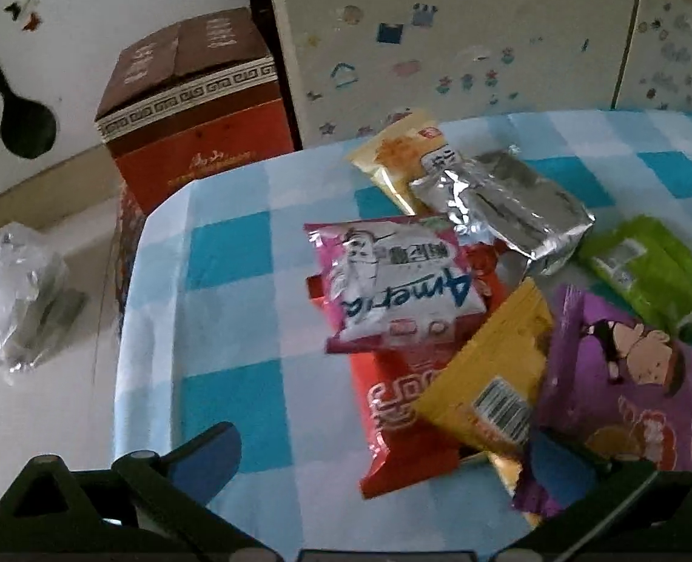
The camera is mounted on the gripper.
Q: Between the surface at (95, 160) and the surface at (665, 56), how far is it? Reply in plain English.
A: Going straight from the surface at (665, 56) to the surface at (95, 160) covers 887 mm.
Q: For this image, determine the depth of the surface at (648, 123). Reply in plain English.
A: The range from the camera to the surface at (648, 123) is 308 mm.
Q: How far is the surface at (398, 81) located from the surface at (690, 44)? Reply in plain English.
A: Measured in 3D, the distance from the surface at (398, 81) to the surface at (690, 44) is 274 mm.
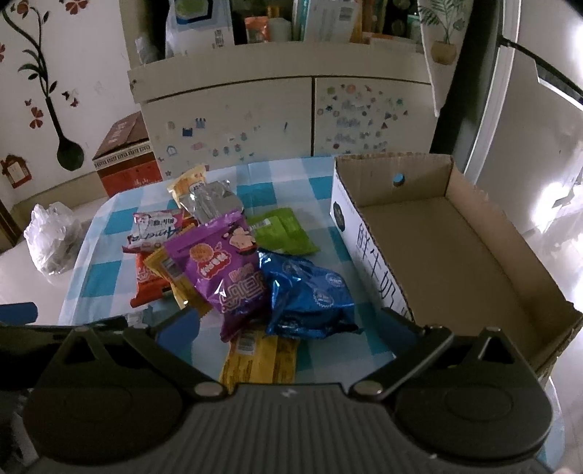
Q: Between the surface at (374, 324) and the surface at (360, 315), how far is it? Reply in plain English.
A: Going straight from the surface at (360, 315) to the surface at (374, 324) covers 17 mm.
Q: For this image, determine the depth of the surface at (498, 140). Reply in plain English.
A: The range from the camera to the surface at (498, 140) is 373 mm.
Q: How far is the surface at (270, 328) located from the surface at (235, 18)? Reply in plain English.
A: Measured in 3D, the distance from the surface at (270, 328) to the surface at (235, 18) is 449 mm.
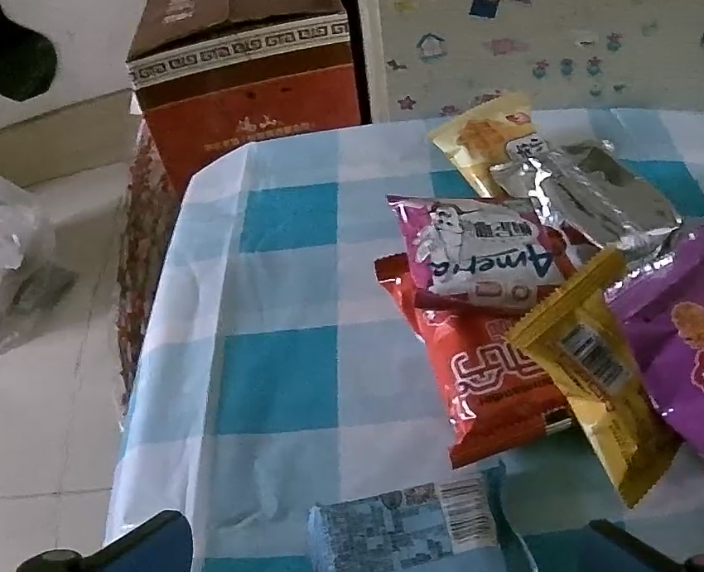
Q: Between the surface at (410, 357) and the surface at (122, 189), how far is it? Reply in plain English.
A: Going straight from the surface at (122, 189) to the surface at (410, 357) covers 734 mm.
Q: For this image, determine the depth of the surface at (582, 275). Reply in plain English.
A: The range from the camera to the surface at (582, 275) is 229 mm.
Q: How far is the surface at (649, 38) located from the surface at (489, 38)? Reply in plain English.
A: Measured in 3D, the distance from the surface at (649, 38) to the surface at (489, 38) is 109 mm.
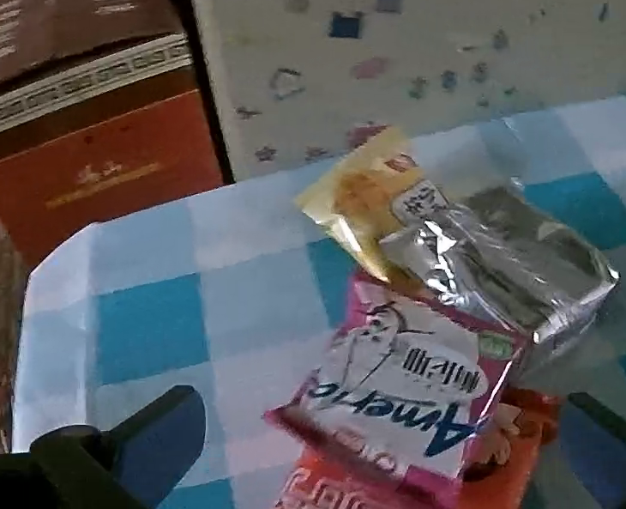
Q: Between the surface at (510, 449) and the surface at (297, 354), how far is it? Reply in plain English.
A: Going straight from the surface at (297, 354) to the surface at (510, 449) covers 103 mm.
Q: For this image, determine the depth of the surface at (510, 449). Reply in plain English.
A: The range from the camera to the surface at (510, 449) is 199 mm.
Q: How far is the surface at (560, 106) located from the surface at (428, 413)? Reply in plain English.
A: Measured in 3D, the distance from the surface at (560, 106) to the surface at (428, 413) is 247 mm.
